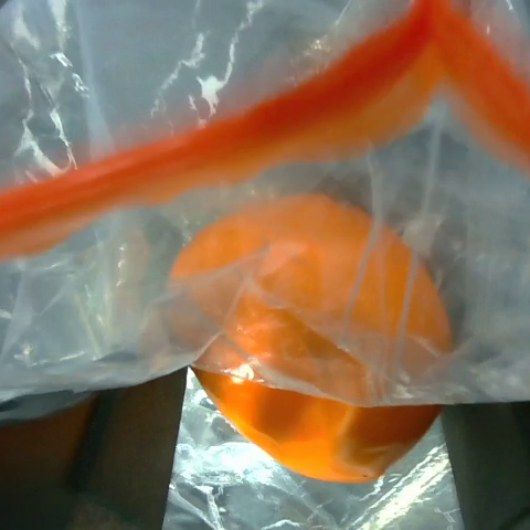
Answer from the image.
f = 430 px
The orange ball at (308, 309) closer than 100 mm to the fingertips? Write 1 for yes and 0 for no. 1
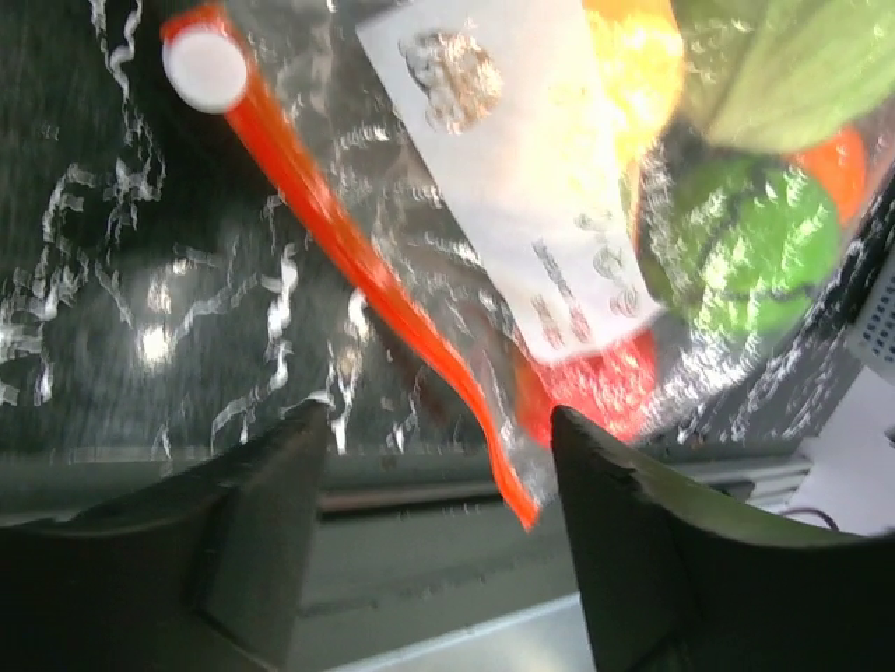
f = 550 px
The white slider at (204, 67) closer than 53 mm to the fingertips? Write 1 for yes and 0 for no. 0
